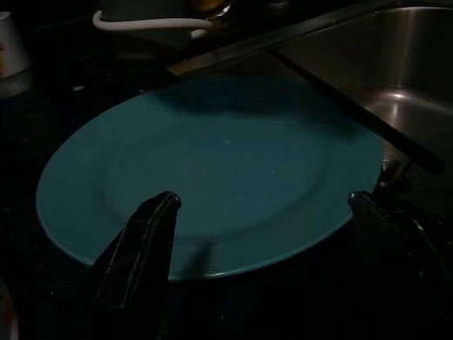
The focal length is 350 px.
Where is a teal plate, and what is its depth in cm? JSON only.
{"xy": [263, 161], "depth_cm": 23.5}
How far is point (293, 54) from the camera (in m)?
0.549
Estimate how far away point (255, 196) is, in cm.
20.8
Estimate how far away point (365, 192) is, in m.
0.099
